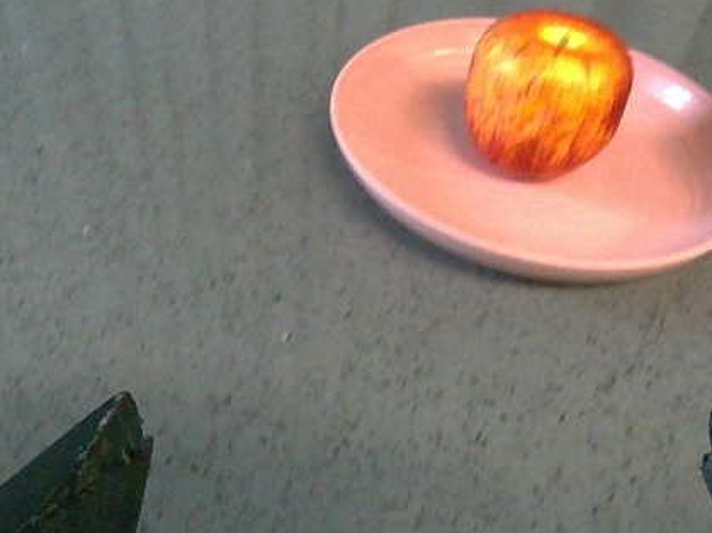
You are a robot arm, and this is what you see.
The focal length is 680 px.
In the real world, how wide is the apple @ (551, 72)?
A: 6.7cm
B: 29.1cm
C: 3.2cm
D: 13.9cm
A
Which one is farther, camera-wise: the plate @ (672, 189) or the apple @ (551, 72)?
A: the apple
B: the plate
B
